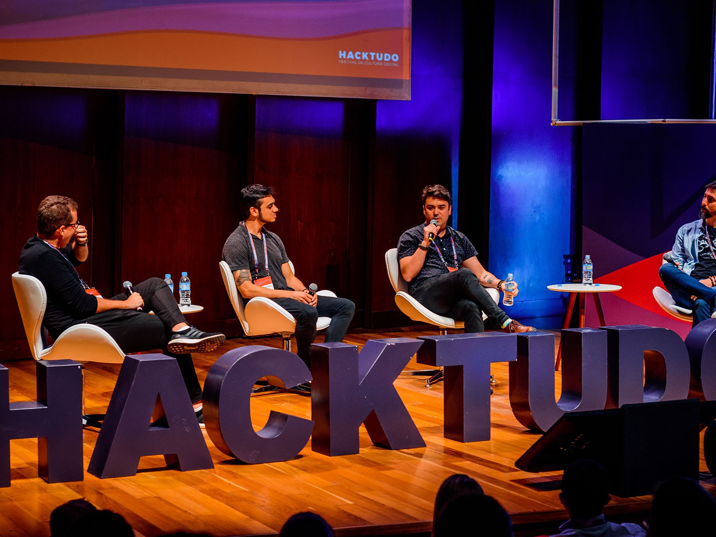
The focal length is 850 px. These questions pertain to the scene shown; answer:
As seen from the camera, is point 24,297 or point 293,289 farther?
point 293,289

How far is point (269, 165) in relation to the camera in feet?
24.4

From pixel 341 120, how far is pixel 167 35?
195 centimetres

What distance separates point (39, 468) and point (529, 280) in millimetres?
5666

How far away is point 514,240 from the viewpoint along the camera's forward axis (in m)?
8.14

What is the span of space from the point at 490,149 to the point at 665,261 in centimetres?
222

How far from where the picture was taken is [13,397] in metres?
5.09

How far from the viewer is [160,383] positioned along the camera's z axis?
3.57 m

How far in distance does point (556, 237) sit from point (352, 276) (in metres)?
2.08

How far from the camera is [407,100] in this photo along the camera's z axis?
7.52m

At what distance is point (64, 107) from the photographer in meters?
6.45

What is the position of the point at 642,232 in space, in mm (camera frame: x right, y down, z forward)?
(2444, -308, 7272)

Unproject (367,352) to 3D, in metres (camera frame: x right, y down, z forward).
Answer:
(0.04, 0.40, 4.07)

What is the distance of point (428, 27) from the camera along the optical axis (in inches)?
310

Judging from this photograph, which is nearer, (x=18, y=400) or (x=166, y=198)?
(x=18, y=400)

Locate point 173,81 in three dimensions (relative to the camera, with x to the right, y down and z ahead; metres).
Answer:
(-1.38, -1.40, 6.40)

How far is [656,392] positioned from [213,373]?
2269 mm

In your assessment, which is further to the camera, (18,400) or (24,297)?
(18,400)

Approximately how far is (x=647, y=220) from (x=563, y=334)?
3.32 meters

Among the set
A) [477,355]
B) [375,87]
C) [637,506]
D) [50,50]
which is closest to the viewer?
[637,506]

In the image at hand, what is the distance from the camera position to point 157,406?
12.0 ft

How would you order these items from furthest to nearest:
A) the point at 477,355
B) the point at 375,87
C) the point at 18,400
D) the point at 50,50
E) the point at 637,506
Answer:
the point at 375,87, the point at 50,50, the point at 18,400, the point at 477,355, the point at 637,506

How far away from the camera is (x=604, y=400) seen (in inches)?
170
